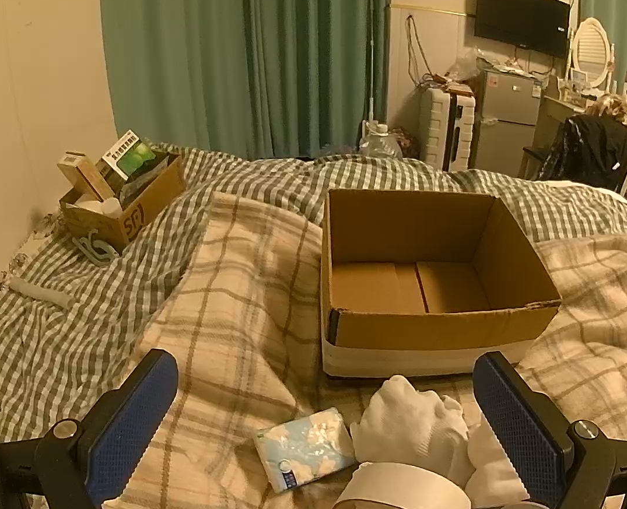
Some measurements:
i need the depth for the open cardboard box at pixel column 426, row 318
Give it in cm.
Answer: 26.5 cm
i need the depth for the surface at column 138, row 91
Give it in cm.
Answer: 98.1 cm
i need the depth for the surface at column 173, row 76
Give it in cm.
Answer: 115.2 cm
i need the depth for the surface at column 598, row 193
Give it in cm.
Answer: 54.4 cm
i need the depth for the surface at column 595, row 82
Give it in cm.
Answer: 176.6 cm
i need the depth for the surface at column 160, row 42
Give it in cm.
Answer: 100.9 cm
